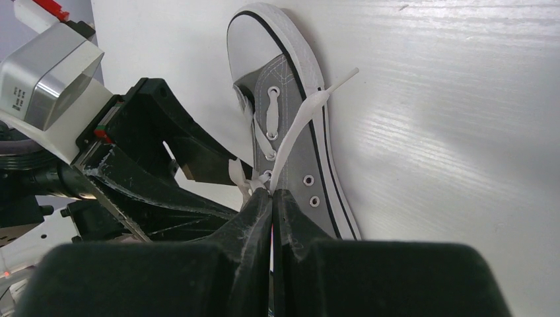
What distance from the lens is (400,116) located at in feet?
0.663

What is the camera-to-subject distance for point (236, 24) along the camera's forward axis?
9.33 inches

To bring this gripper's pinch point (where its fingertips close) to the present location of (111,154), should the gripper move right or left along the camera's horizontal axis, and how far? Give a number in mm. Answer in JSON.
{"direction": "left", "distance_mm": 99}

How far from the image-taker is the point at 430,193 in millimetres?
201

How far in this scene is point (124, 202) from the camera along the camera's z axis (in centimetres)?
18.9

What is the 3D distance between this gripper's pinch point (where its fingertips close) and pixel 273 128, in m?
0.081

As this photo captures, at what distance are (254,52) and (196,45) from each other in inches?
6.25

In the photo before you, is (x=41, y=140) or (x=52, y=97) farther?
(x=41, y=140)

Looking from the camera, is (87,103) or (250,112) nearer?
(87,103)

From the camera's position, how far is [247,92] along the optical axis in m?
0.242

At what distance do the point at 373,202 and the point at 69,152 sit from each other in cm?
21.9

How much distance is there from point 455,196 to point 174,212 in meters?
0.197

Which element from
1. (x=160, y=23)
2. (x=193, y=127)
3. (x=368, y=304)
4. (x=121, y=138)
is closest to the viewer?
(x=368, y=304)

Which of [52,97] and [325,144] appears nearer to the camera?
[52,97]

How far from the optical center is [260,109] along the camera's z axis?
8.83 inches

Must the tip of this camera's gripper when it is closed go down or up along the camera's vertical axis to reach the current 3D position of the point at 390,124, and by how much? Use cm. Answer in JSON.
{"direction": "up", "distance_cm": 4.2}

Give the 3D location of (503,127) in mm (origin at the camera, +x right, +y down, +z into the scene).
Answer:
(131, -17, 163)

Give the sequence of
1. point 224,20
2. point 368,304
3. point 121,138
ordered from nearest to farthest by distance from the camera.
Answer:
point 368,304
point 121,138
point 224,20

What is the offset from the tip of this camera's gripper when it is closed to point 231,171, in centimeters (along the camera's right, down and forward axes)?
(-3.6, -0.7, 8.8)

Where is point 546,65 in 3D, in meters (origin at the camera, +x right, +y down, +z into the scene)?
(0.138, -0.047, 0.145)

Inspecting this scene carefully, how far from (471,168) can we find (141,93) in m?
0.227

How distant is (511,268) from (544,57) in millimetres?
126

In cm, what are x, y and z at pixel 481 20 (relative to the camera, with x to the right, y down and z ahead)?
(11.4, -7.7, 15.8)

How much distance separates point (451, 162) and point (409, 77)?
0.063m

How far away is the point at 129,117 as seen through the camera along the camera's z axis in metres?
0.196

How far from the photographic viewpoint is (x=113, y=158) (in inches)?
6.80

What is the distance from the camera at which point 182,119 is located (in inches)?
8.70
